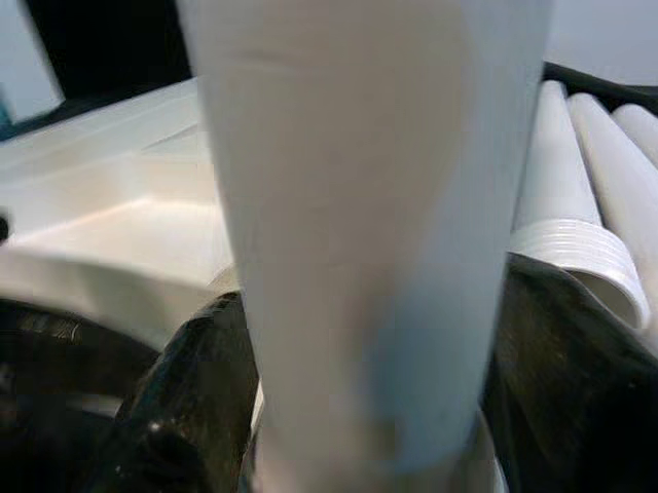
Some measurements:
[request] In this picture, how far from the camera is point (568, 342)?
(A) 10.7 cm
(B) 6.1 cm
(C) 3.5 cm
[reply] (B)
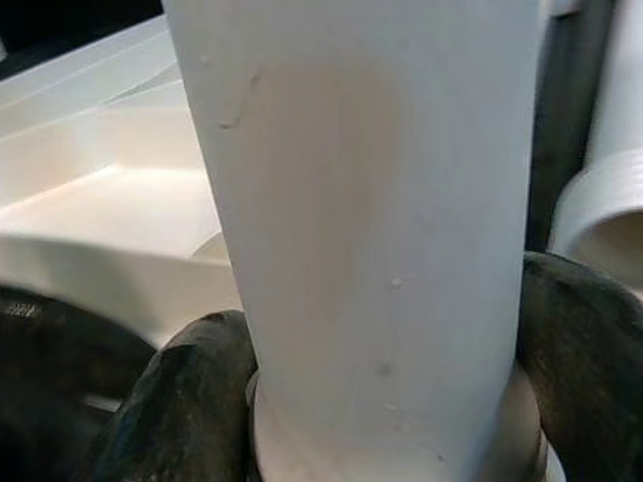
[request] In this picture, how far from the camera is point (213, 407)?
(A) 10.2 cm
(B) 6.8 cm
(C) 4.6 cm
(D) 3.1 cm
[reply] (B)
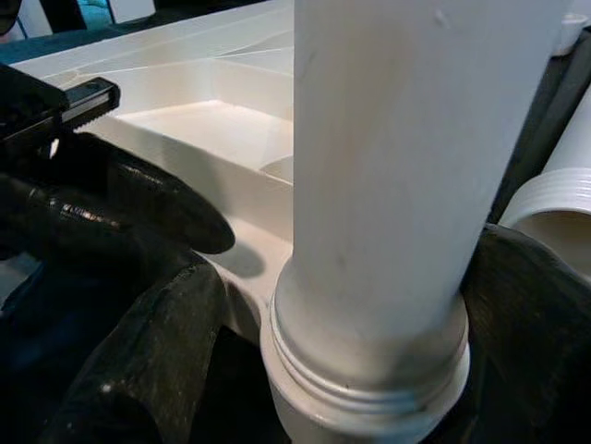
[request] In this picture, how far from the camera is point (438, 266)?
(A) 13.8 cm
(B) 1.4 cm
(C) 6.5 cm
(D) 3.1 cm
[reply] (C)
